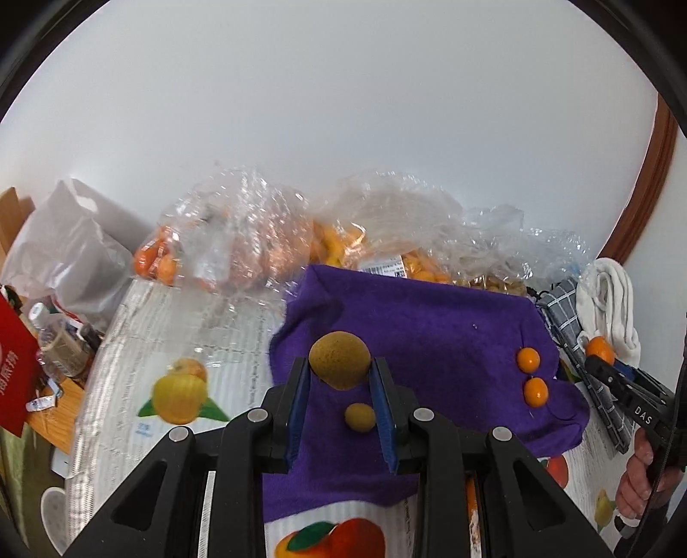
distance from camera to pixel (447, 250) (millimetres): 324
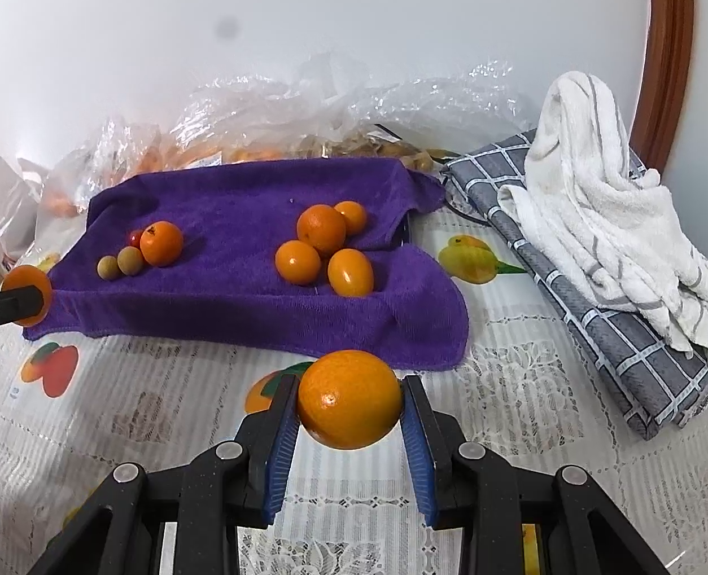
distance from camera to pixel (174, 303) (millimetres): 213
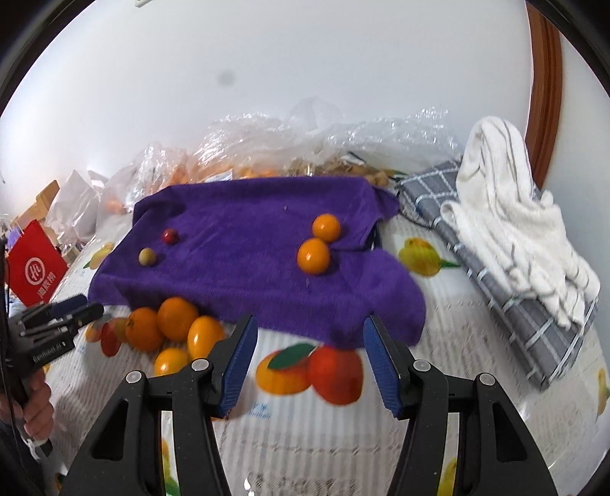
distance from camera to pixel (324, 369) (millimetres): 167
